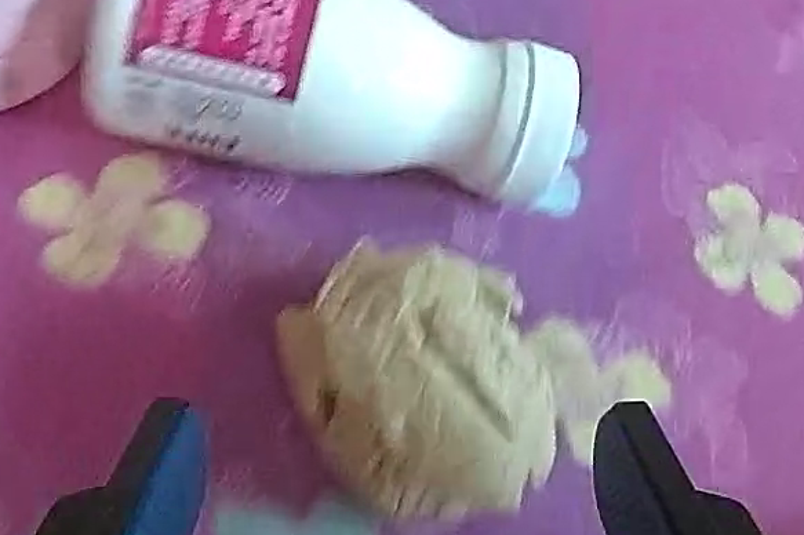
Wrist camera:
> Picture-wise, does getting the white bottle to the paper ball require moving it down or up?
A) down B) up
A
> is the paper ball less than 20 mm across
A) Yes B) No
B
